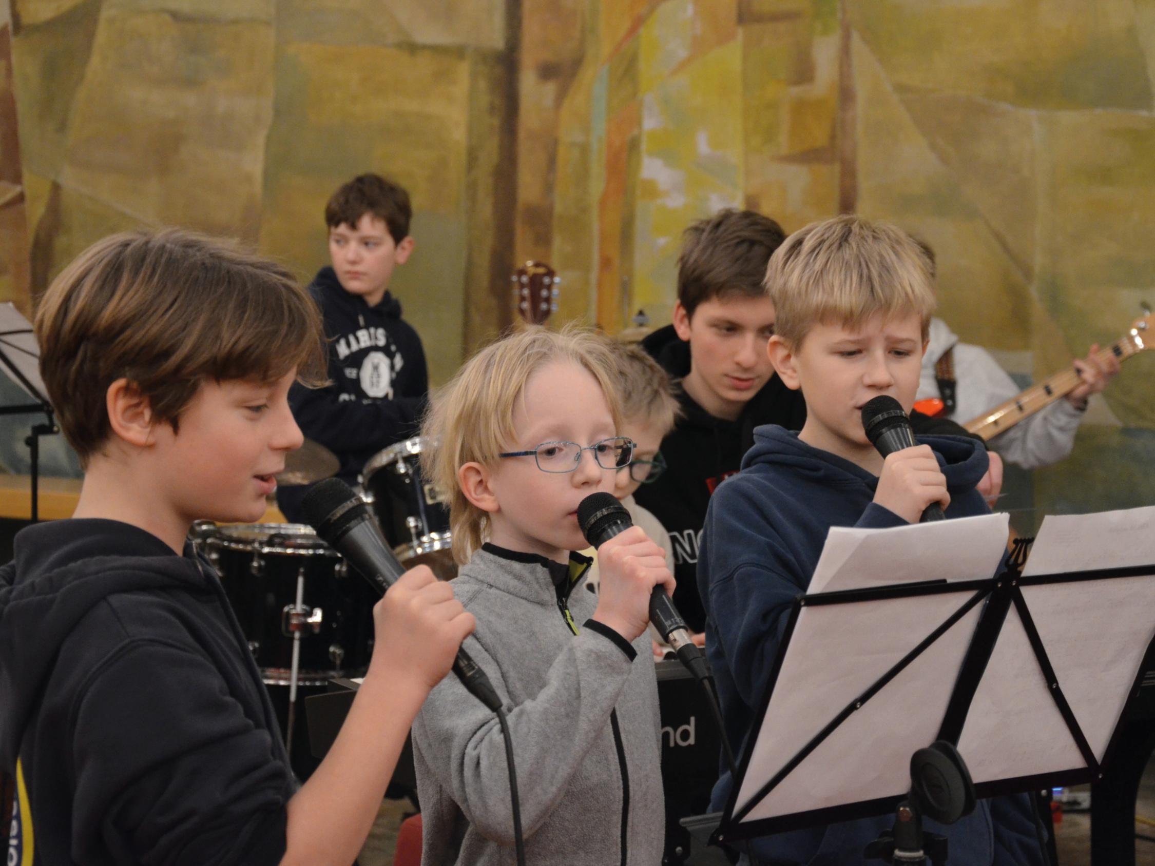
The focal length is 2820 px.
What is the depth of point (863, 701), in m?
2.618
